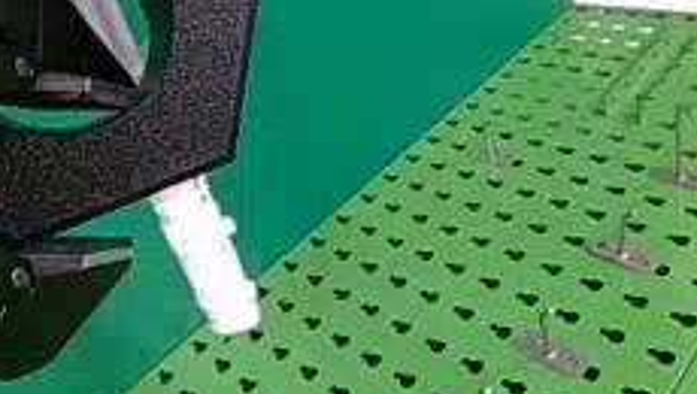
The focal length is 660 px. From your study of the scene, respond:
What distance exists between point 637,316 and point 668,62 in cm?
50.4

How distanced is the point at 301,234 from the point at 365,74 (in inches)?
9.36

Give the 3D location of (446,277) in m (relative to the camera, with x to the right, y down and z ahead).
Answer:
(0.116, 0.094, 0.765)

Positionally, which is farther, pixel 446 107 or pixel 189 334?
pixel 446 107

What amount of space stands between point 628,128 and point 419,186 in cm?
29.9

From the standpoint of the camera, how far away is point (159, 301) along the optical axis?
2.572 ft

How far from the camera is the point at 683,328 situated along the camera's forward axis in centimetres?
61.1

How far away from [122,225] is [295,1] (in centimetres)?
33.3

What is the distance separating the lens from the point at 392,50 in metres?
0.925

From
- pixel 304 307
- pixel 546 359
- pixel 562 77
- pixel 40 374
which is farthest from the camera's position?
pixel 562 77

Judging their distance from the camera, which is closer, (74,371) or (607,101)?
(74,371)

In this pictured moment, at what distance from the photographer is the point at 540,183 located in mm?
842

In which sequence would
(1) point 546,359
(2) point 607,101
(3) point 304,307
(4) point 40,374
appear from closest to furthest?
(1) point 546,359
(4) point 40,374
(3) point 304,307
(2) point 607,101

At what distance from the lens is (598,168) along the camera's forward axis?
82.8 centimetres

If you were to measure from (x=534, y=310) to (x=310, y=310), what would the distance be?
26.4cm

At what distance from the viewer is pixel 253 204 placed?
837 mm

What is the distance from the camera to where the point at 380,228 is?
2.853 ft

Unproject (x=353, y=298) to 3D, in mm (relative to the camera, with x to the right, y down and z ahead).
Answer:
(7, 120, 784)

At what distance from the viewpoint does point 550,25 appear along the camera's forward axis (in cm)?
116.8

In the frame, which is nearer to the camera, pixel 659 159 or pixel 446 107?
pixel 659 159

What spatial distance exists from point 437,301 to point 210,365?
0.272m

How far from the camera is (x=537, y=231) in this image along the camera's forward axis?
795 mm

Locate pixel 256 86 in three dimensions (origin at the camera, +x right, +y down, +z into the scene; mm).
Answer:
(-110, -134, 799)
